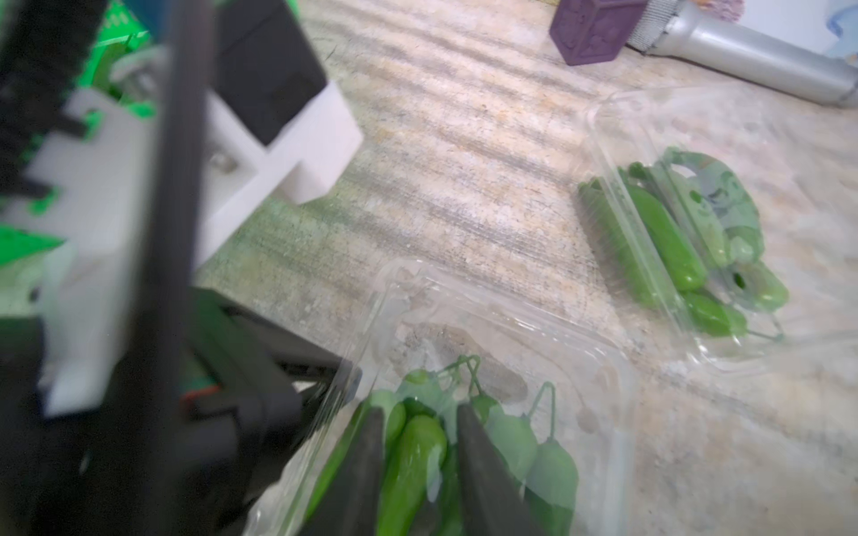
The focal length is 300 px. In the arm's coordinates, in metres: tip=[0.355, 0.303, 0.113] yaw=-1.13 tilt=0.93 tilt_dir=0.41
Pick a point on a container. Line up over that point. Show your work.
Container: at (686, 155)
Spot straight below the gripper: (414, 424)
Offset right in the picture ≈ 0.216 m
Offset up in the picture ≈ 0.180 m
Picture right, in the arm's axes = (cos(yaw), sin(yaw)) = (cos(-1.13), sin(-1.13)) = (0.427, -0.904)
Picture up, in the arm's axes = (-sin(yaw), cos(yaw)) = (0.904, 0.427)
Move = offset right × picture right + offset up × picture up = 0.216 × (0.427, -0.904) + 0.180 × (0.904, 0.427) = (0.255, -0.118) m
New position = tip + move = (0.355, 0.303) + (0.255, -0.118) = (0.610, 0.185) m
Length of the move = √(0.255² + (-0.118)²) = 0.281 m
Lined up before the move (within 0.02 m)? 0.281 ≥ 0.02, so no
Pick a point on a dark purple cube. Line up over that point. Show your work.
Dark purple cube: at (591, 25)
Spot straight below the gripper: (414, 424)
Offset right in the picture ≈ 0.163 m
Offset up in the picture ≈ 0.315 m
Picture right, in the arm's axes = (cos(yaw), sin(yaw)) = (cos(-1.13), sin(-1.13)) = (0.427, -0.904)
Picture up, in the arm's axes = (-sin(yaw), cos(yaw)) = (0.904, 0.427)
Move = offset right × picture right + offset up × picture up = 0.163 × (0.427, -0.904) + 0.315 × (0.904, 0.427) = (0.354, -0.013) m
New position = tip + move = (0.355, 0.303) + (0.354, -0.013) = (0.709, 0.290) m
Length of the move = √(0.354² + (-0.013)²) = 0.354 m
Lined up before the move (within 0.02 m)? 0.354 ≥ 0.02, so no
